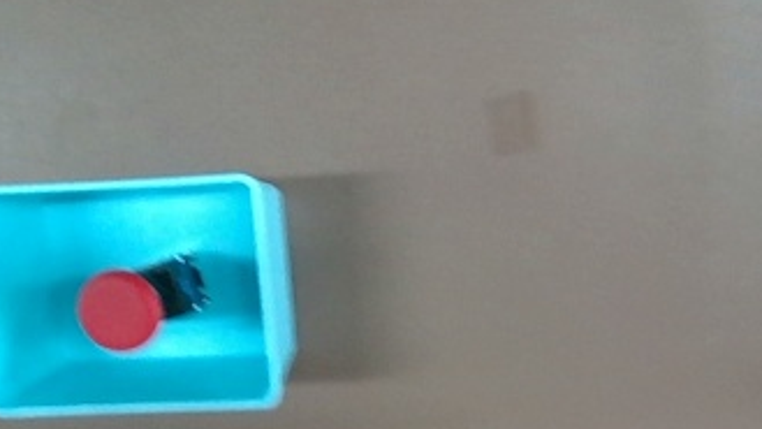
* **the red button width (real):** 3.7 centimeters
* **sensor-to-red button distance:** 40.8 centimeters
